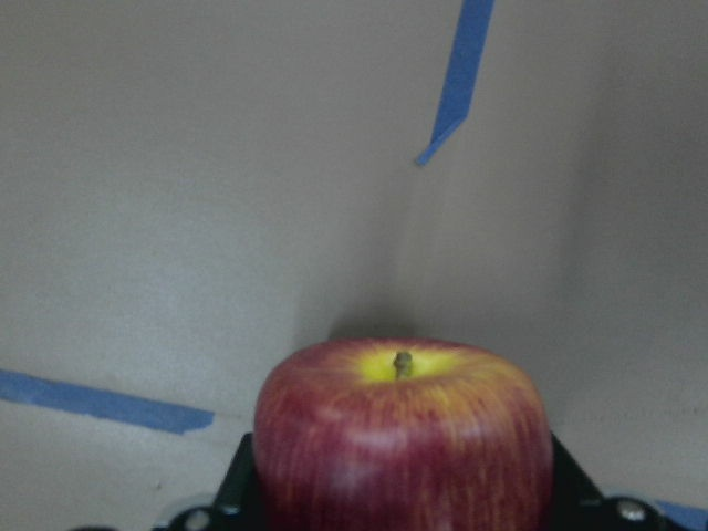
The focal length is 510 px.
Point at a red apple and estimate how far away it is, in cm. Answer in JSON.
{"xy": [403, 444], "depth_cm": 10.0}
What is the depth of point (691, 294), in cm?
17.2
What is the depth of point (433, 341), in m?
0.148
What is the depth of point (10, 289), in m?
0.171
